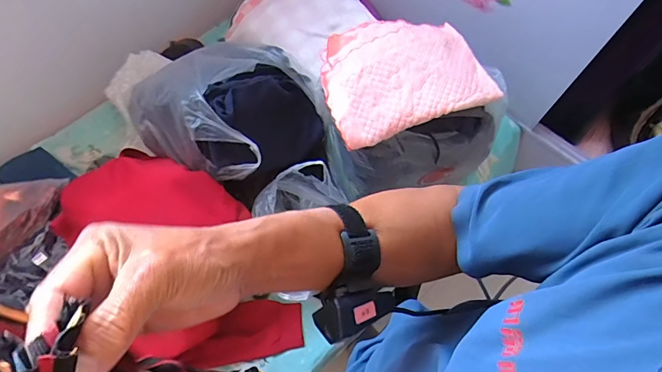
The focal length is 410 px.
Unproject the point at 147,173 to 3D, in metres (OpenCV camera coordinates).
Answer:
(-0.396, -0.026, 0.877)

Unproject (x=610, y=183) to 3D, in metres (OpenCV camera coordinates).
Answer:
(0.179, -0.001, 0.261)

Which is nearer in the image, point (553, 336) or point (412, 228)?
point (553, 336)

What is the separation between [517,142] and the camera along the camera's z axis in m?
1.17

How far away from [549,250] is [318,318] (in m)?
0.18

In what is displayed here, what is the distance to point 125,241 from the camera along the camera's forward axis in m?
0.23

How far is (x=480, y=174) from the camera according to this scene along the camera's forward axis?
122.6 centimetres

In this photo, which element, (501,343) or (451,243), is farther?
(451,243)

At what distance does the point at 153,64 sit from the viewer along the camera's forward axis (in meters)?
1.14

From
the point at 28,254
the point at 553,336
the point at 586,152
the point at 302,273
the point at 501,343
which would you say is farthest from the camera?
the point at 586,152

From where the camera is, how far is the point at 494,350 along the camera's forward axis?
268 mm

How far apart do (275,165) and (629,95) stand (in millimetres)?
934

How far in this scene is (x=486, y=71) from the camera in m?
0.88

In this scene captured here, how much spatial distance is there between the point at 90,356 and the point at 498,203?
0.30 m

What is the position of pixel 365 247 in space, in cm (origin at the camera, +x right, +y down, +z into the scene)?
(2.7, 4.9, 32.7)

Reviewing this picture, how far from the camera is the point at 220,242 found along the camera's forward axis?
0.26m

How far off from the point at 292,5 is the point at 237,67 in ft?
1.09

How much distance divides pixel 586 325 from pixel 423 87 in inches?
26.30

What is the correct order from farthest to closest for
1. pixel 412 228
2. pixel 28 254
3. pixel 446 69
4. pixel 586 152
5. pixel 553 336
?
pixel 586 152, pixel 28 254, pixel 446 69, pixel 412 228, pixel 553 336

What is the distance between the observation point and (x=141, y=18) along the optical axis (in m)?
1.87

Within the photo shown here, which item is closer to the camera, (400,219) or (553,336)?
(553,336)

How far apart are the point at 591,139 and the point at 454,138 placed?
56.5 centimetres

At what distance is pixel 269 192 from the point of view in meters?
0.96
